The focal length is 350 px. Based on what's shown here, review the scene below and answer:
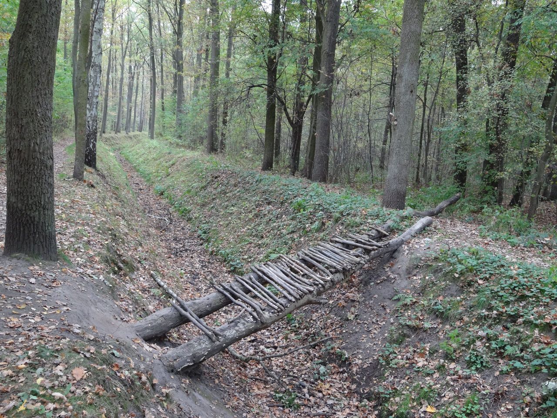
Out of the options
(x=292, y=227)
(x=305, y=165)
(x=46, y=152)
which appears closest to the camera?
(x=46, y=152)

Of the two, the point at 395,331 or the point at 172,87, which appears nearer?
the point at 395,331

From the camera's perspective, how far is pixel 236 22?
15234mm

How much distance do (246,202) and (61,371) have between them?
984 centimetres

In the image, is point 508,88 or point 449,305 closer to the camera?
point 449,305

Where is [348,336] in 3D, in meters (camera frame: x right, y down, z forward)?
(1.36, 2.47, 6.79)

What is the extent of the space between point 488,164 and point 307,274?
989 cm

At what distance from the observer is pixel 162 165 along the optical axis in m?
22.8

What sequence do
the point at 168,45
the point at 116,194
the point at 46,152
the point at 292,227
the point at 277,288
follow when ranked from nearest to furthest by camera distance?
the point at 46,152, the point at 277,288, the point at 292,227, the point at 116,194, the point at 168,45

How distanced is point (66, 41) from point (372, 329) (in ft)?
113

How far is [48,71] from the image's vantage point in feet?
17.1

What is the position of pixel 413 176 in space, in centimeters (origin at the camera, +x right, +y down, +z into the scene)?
(812, -192, 2103)

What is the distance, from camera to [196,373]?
5.32 metres

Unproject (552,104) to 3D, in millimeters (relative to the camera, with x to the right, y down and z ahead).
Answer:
(7758, -2952, 9906)

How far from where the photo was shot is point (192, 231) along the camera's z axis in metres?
13.2

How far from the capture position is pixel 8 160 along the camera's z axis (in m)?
5.22

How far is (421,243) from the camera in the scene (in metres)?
7.70

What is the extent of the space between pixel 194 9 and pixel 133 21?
1680 centimetres

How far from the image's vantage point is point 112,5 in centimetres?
3362

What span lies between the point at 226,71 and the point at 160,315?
65.1ft

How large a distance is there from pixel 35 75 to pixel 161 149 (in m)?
23.1

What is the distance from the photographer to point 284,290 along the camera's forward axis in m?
6.31
